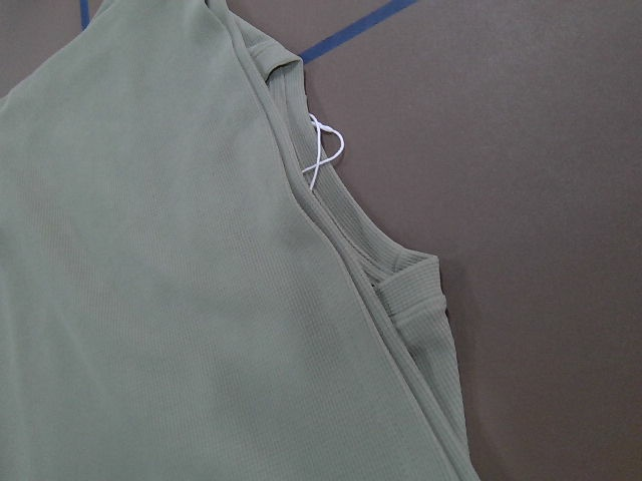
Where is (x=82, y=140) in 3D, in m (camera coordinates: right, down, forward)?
(-0.192, -0.079, 0.371)

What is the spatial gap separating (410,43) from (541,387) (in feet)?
0.651

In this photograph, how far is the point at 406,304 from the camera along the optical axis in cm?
23.0

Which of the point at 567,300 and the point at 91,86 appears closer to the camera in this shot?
the point at 567,300

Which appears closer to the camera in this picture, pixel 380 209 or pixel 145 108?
pixel 380 209

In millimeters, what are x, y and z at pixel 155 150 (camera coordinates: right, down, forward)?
(-121, -64, 336)

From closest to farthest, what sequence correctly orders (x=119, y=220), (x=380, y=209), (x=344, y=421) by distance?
(x=344, y=421), (x=380, y=209), (x=119, y=220)

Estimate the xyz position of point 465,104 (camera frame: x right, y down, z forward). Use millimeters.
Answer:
(77, -72, 250)

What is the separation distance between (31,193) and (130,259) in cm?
13.4

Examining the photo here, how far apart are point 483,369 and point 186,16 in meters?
0.323

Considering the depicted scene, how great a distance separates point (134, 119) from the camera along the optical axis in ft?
1.157

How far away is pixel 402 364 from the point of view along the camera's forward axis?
226 mm

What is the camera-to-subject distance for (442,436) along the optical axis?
21.1 cm

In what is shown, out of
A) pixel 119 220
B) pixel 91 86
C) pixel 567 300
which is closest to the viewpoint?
pixel 567 300

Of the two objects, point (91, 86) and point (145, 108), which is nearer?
point (145, 108)

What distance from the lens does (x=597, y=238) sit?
0.208 metres

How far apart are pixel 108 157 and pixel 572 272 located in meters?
0.322

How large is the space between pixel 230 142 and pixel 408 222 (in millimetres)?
135

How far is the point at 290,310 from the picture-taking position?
0.852ft

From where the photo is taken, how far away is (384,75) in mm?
275

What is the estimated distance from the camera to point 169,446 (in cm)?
26.9

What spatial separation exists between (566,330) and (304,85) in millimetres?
205

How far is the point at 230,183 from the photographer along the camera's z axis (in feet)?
0.986
